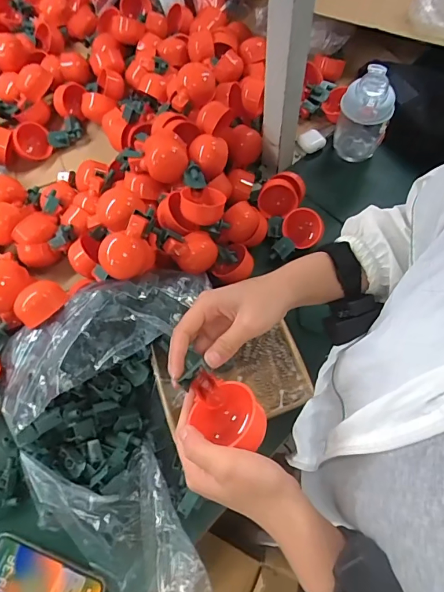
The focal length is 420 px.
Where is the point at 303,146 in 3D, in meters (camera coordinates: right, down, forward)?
(0.151, -0.274, 0.760)

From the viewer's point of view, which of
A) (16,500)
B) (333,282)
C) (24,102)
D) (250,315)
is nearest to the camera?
(250,315)

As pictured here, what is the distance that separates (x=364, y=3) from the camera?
0.95 m

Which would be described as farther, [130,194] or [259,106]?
[259,106]

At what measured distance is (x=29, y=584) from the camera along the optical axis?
0.52 m

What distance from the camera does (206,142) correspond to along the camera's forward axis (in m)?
0.62

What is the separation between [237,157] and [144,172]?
0.18m

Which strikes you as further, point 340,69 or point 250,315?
point 340,69

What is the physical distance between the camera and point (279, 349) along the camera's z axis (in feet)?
1.97

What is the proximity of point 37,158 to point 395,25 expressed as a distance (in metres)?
0.69

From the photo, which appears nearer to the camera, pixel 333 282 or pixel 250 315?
pixel 250 315

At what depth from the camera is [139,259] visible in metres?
0.56

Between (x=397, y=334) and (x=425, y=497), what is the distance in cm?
10.6

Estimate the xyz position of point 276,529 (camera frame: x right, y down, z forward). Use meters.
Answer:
(0.041, 0.171, 0.313)

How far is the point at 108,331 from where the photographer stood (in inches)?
21.38

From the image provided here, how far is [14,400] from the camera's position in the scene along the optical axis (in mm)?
526

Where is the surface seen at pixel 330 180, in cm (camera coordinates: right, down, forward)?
(19.2, -20.3, 72.7)

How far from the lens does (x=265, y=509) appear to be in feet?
1.02

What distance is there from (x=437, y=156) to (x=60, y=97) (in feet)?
2.21

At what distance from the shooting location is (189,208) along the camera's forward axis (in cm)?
56.8

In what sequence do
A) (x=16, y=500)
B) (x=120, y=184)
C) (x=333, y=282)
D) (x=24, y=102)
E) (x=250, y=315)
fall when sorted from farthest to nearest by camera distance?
(x=24, y=102), (x=120, y=184), (x=16, y=500), (x=333, y=282), (x=250, y=315)

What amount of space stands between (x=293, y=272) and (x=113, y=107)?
556mm

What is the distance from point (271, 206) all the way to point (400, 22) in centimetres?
44.4
